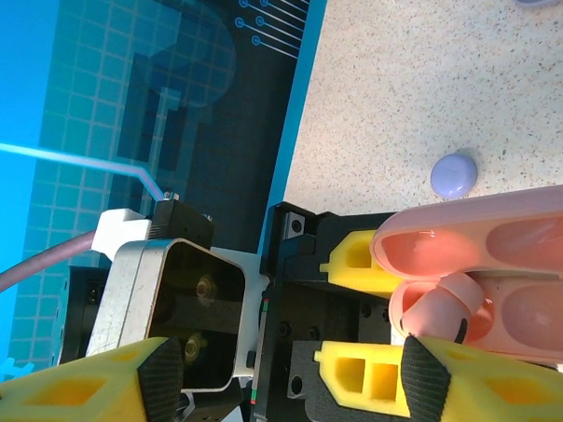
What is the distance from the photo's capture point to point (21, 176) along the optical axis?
558mm

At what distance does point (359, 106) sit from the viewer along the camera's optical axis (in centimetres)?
55.9

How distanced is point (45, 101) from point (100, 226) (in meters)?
0.54

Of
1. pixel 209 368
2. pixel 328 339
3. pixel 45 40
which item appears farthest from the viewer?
pixel 45 40

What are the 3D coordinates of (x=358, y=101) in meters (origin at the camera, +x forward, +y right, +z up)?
(0.563, 0.118, 0.169)

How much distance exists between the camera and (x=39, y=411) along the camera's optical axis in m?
0.06

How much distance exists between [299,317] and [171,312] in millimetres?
59

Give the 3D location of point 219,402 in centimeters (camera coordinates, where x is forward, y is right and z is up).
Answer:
(15.5, -2.7, -8.3)

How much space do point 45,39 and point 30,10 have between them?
3.9 cm

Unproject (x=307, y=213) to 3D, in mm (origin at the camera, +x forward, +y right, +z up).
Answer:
(173, 12, -1)

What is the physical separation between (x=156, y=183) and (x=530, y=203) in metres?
0.65

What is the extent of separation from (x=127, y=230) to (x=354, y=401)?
0.09 meters

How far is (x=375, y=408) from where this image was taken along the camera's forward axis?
10.6 centimetres

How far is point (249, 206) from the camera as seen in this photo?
2.488ft

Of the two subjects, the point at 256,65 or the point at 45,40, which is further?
the point at 256,65

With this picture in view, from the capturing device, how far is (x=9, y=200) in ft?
1.82

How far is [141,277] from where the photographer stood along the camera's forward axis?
0.333ft

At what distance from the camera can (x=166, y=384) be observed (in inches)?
3.33

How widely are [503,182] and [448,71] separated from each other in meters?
0.16

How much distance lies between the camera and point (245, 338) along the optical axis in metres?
0.15

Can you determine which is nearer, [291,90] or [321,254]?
[321,254]

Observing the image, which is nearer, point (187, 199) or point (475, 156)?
point (475, 156)

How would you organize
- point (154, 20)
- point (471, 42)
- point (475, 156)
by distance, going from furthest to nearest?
1. point (154, 20)
2. point (471, 42)
3. point (475, 156)
